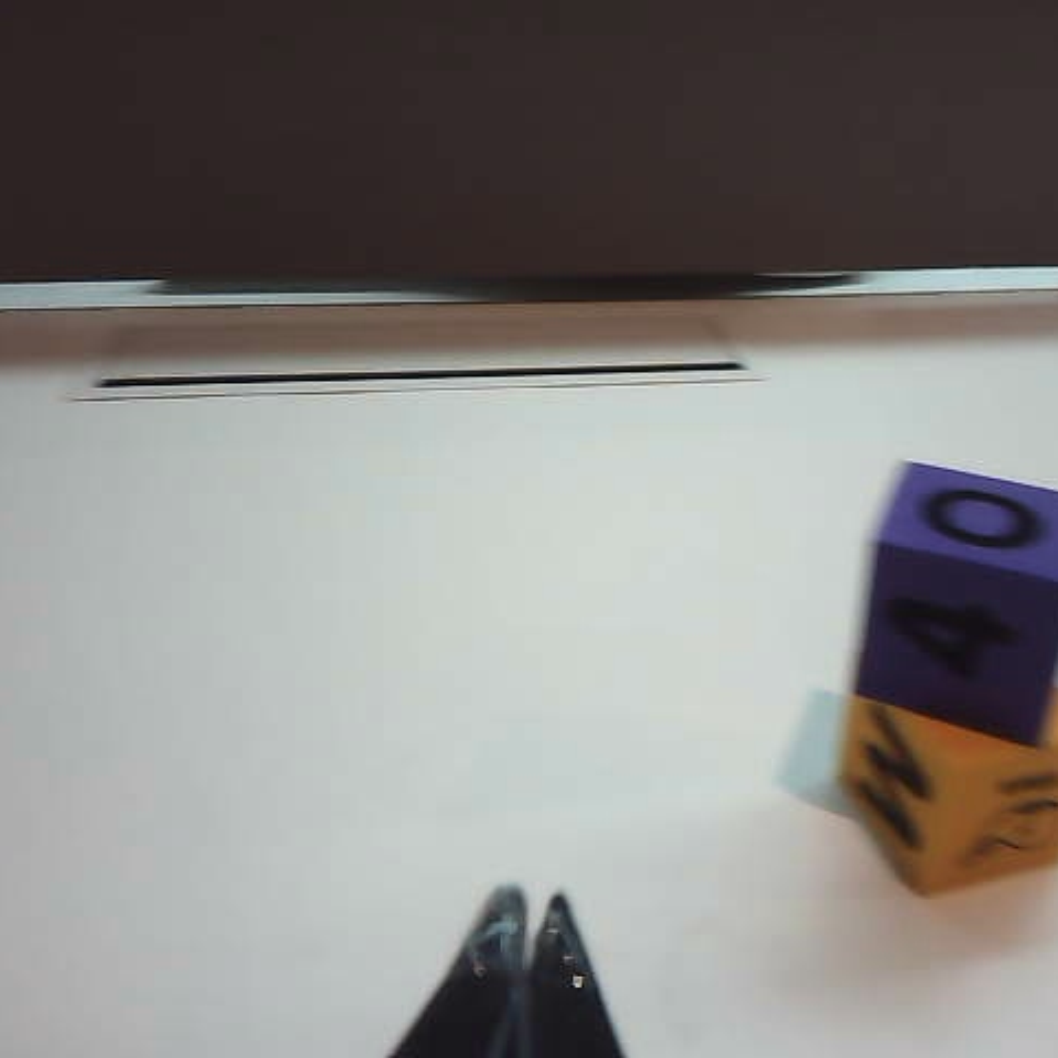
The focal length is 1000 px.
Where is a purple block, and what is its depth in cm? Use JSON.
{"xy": [977, 578], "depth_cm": 24.9}
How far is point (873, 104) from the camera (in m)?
0.678
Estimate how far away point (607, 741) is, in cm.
33.4
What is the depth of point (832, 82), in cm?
66.5
